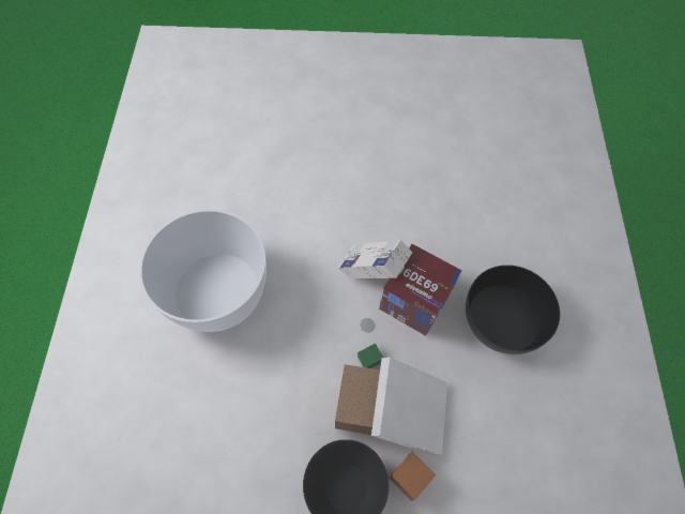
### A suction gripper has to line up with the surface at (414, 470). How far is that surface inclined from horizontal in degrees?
0

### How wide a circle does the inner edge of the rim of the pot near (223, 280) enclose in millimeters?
179

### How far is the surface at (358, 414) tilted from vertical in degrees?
90

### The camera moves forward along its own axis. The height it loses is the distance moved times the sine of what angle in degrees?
64

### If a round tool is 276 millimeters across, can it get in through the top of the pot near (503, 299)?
Nope.

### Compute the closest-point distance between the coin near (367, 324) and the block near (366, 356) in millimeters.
26

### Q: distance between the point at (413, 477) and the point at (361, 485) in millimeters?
81

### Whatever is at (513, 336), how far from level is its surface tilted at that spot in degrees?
0

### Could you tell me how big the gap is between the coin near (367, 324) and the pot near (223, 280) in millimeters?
166

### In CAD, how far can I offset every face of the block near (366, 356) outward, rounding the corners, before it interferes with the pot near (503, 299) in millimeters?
144

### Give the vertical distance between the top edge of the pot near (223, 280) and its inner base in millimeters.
106

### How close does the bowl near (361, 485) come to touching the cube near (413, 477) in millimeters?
6

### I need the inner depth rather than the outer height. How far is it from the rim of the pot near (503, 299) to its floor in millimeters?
50

